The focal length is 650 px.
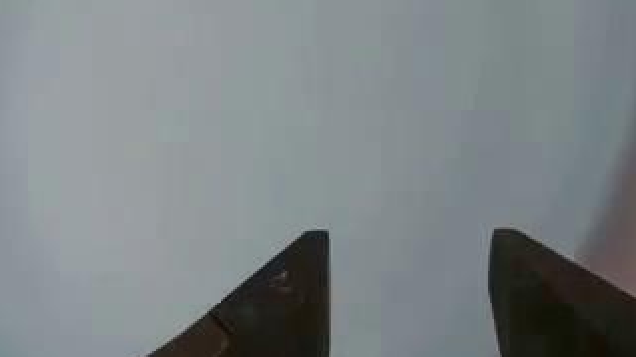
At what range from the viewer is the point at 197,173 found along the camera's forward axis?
20.3 cm

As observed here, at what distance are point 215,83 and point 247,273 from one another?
0.195 ft

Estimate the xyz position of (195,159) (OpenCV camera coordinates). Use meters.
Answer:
(-0.038, -0.006, 0.204)

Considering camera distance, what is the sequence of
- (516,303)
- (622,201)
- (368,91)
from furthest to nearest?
(368,91) → (622,201) → (516,303)

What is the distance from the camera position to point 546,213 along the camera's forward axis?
0.158 m

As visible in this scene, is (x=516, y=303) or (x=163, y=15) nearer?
(x=516, y=303)

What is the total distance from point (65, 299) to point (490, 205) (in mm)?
143

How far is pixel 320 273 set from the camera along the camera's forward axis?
0.297ft

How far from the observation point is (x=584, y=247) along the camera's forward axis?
0.154 meters

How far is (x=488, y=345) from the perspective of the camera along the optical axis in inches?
6.27

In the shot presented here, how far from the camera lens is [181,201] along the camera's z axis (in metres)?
0.205

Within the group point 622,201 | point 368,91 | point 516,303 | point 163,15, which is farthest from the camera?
point 163,15

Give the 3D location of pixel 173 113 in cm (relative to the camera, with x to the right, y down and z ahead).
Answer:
(-4.5, -2.1, 20.9)

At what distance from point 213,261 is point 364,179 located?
0.053 m

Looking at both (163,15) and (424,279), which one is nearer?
(424,279)

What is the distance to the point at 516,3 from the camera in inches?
6.46

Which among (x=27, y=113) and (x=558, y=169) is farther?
(x=27, y=113)

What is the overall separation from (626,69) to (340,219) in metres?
0.084

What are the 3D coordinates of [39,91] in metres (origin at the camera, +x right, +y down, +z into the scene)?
(-0.098, -0.031, 0.235)

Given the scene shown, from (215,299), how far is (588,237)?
0.107 metres

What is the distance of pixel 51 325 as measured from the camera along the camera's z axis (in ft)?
0.729

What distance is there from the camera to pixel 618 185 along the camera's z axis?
0.153 meters

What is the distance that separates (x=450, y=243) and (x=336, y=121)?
0.156 feet
